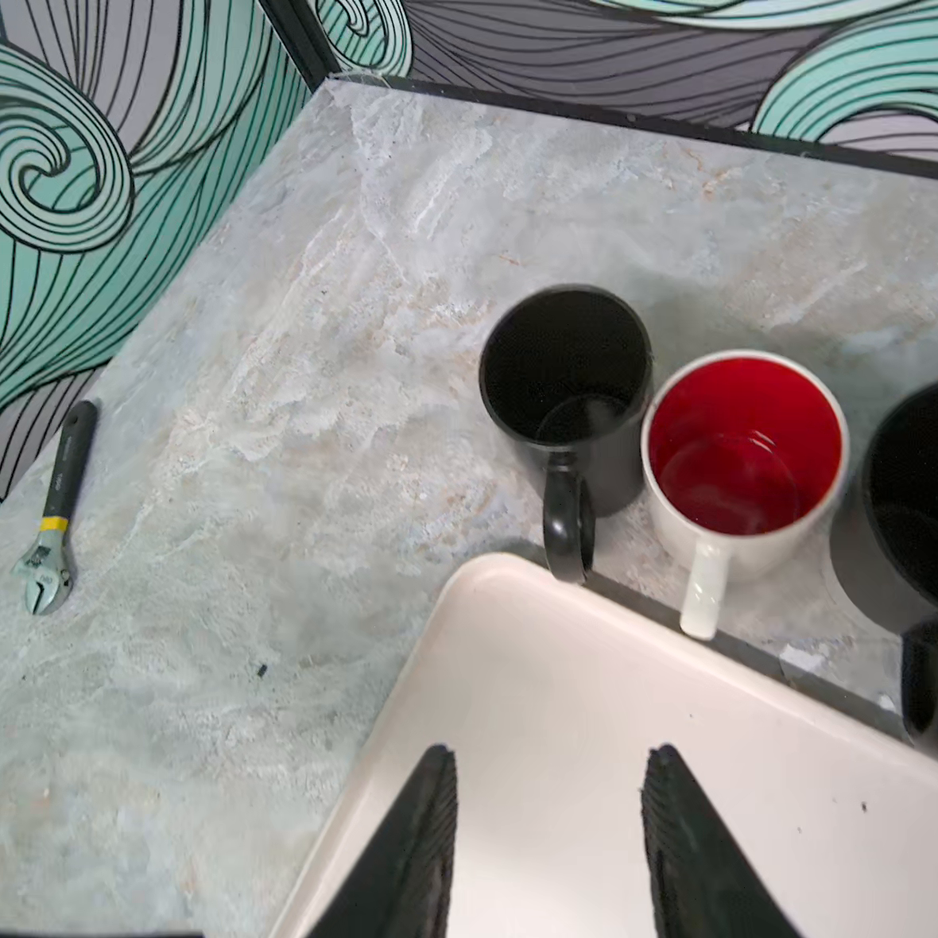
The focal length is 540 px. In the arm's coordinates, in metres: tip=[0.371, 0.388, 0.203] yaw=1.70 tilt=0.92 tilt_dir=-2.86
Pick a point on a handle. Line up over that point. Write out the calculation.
Handle: at (565, 494)
Going straight down, the gripper lands at: (621, 749)
Offset right in the image ≈ -0.012 m
Offset up in the image ≈ 0.097 m
Image right, in the arm's axes = (cos(yaw), sin(yaw)) = (cos(1.70), sin(1.70)) = (-0.129, 0.992)
Image up, in the arm's axes = (-sin(yaw), cos(yaw)) = (-0.992, -0.129)
Move = offset right × image right + offset up × image up = -0.012 × (-0.129, 0.992) + 0.097 × (-0.992, -0.129) = (-0.095, -0.024) m
Target = tip + move = (0.371, 0.388) + (-0.095, -0.024) = (0.276, 0.364) m
Length of the move = √((-0.095)² + (-0.024)²) = 0.098 m
Lined up before the move (within 0.02 m)? 0.098 ≥ 0.02, so no
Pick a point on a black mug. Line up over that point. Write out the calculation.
Black mug: at (539, 362)
Going straight down, the gripper lands at: (621, 749)
Offset right in the image ≈ -0.028 m
Offset up in the image ≈ 0.180 m
Image right, in the arm's axes = (cos(yaw), sin(yaw)) = (cos(1.70), sin(1.70)) = (-0.129, 0.992)
Image up, in the arm's axes = (-sin(yaw), cos(yaw)) = (-0.992, -0.129)
Move = offset right × image right + offset up × image up = -0.028 × (-0.129, 0.992) + 0.180 × (-0.992, -0.129) = (-0.175, -0.051) m
Target = tip + move = (0.371, 0.388) + (-0.175, -0.051) = (0.196, 0.337) m
Length of the move = √((-0.175)² + (-0.051)²) = 0.182 m
Lined up before the move (within 0.02 m)? 0.182 ≥ 0.02, so no
